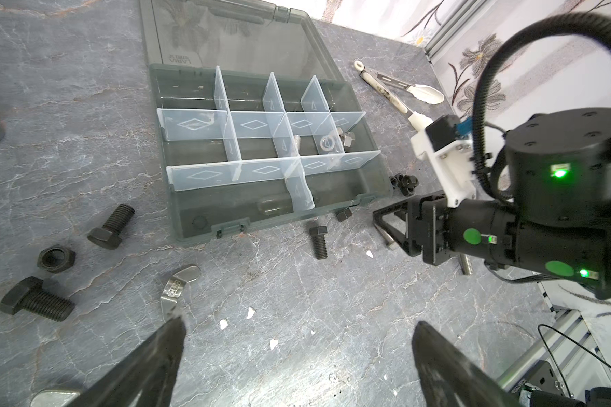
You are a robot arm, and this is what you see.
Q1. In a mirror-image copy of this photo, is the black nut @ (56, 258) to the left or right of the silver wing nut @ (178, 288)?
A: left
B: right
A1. B

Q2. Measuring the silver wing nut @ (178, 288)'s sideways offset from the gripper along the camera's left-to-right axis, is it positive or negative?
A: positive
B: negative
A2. B

